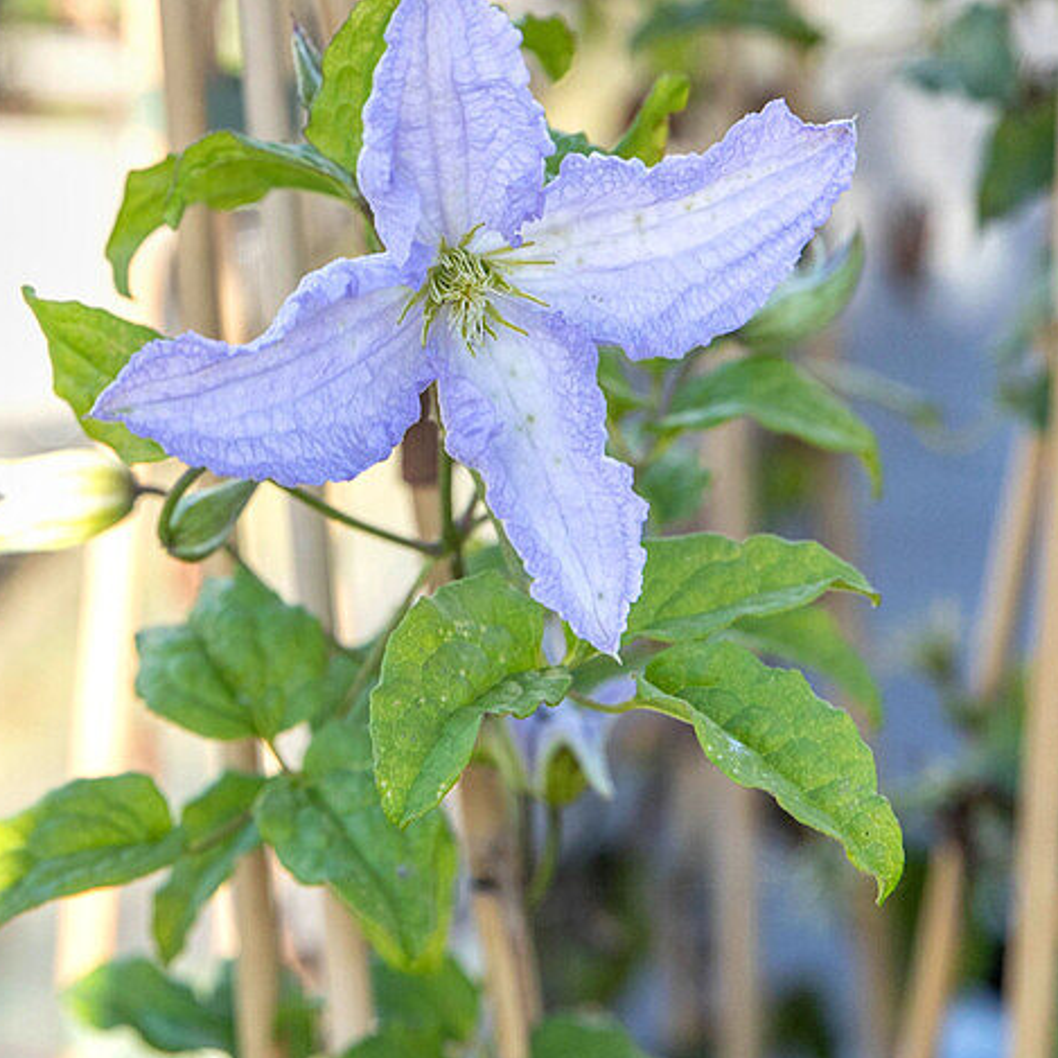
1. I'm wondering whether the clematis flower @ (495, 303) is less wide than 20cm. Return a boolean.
true
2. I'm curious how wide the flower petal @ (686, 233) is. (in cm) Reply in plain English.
Around 2.3cm, I'd say.
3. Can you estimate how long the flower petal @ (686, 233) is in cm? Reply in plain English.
4.5cm end to end.
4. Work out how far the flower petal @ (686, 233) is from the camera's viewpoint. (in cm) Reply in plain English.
Depth: 41.8cm.
